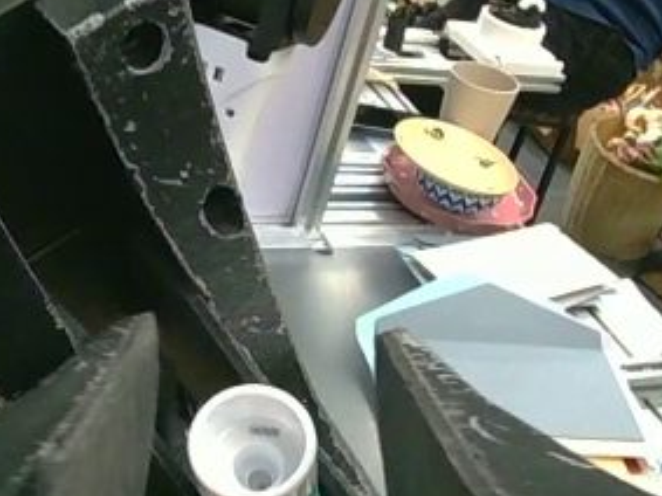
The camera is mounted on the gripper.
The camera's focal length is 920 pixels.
From where the picture was taken, pixel column 293, row 80 is about 91cm away.
The vector from the white green-labelled glue stick @ column 260, row 490 to pixel column 447, row 221 has a length of 93cm.
The z-distance from the camera to the white green-labelled glue stick @ column 260, row 490 is 15cm.
The camera is separated from pixel column 69, row 57 by 14cm.
Along the camera's viewing axis, pixel column 527, row 200 is 113cm out.
The image puts pixel column 433, row 200 at a depth of 105cm.
The image puts pixel column 368, row 115 at a depth of 125cm.
Of the two, pixel column 171, row 155 and pixel column 447, row 221, the farther is pixel column 447, row 221.
